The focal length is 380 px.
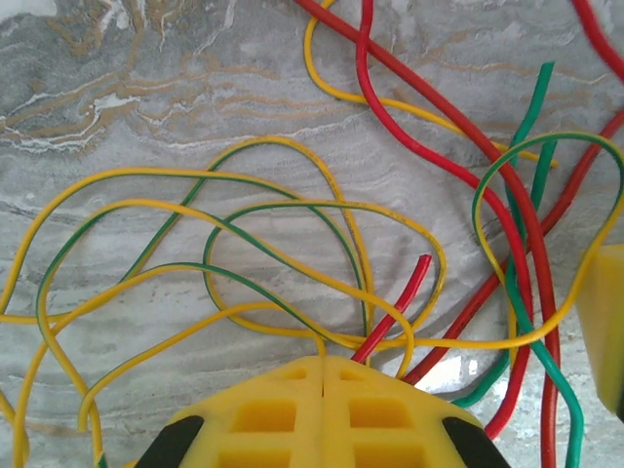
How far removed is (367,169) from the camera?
10.8cm

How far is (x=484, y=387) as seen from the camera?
4.37 inches

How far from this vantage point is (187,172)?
10.2 cm

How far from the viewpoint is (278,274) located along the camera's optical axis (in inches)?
4.14

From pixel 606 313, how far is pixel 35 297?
13.5cm

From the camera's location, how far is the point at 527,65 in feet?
0.373

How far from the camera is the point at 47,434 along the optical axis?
0.323 feet

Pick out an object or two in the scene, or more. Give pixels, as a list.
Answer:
- yellow cable (336, 343)

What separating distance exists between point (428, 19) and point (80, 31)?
9.5 cm

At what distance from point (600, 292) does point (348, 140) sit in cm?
7.1

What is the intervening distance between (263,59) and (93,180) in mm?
56

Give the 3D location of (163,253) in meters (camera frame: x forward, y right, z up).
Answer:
(0.102, -0.041, -0.005)

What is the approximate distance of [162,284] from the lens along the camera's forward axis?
0.102 metres

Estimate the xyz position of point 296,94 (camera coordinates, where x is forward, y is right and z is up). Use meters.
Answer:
(0.106, -0.005, 0.039)

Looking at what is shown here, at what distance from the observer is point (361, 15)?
108mm
